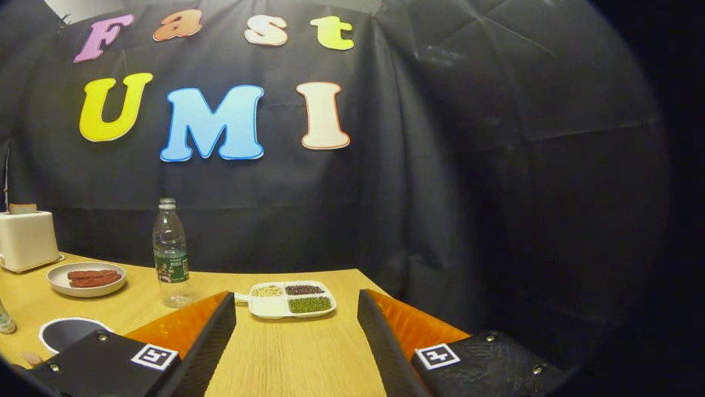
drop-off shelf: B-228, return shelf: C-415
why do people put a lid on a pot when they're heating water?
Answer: a lid traps the heat so the water boils faster.
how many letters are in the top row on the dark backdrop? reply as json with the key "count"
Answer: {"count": 4}
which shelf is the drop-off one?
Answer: the drop-off shelf is B-228.
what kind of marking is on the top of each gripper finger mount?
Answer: a black and white square tag
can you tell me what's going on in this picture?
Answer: a two-fingered gripper with orange inner pads faces a wooden table holding a bottle, a plate of reddish-brown food and a divided white dish, with colorful letters on a black backdrop behind.
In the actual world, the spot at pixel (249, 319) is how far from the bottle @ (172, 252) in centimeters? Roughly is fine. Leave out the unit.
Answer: 19
